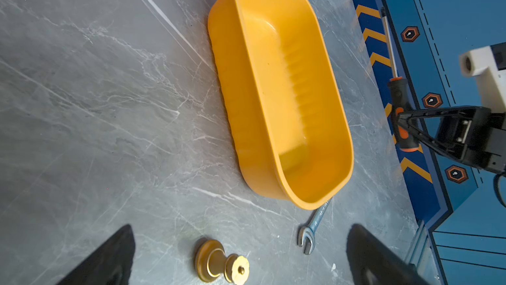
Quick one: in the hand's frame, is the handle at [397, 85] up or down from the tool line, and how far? Move the gripper 2.3 cm down.
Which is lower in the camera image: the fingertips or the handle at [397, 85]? In the camera image, the fingertips appear lower than the handle at [397, 85].
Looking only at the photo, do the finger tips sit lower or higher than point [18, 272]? The finger tips are higher in the photo.
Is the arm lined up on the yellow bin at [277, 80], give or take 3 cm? no
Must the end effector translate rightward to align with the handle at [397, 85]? yes
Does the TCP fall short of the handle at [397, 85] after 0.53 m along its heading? no
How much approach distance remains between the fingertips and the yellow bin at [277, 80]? 24.8 cm in the pointing direction.
